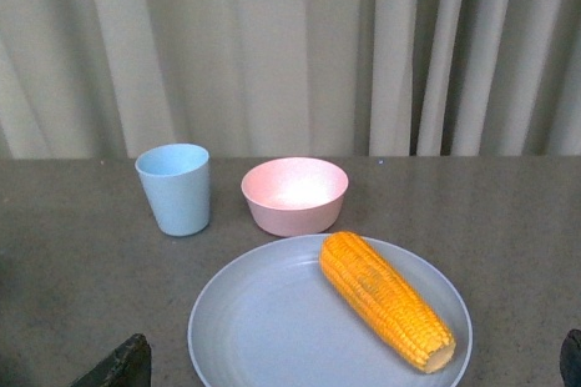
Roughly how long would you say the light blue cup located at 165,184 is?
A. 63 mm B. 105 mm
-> B. 105 mm
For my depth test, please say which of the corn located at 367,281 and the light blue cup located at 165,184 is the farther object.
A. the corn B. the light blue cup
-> B. the light blue cup
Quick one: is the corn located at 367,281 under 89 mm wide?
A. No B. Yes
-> B. Yes
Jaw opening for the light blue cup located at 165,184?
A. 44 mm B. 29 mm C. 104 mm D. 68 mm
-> D. 68 mm
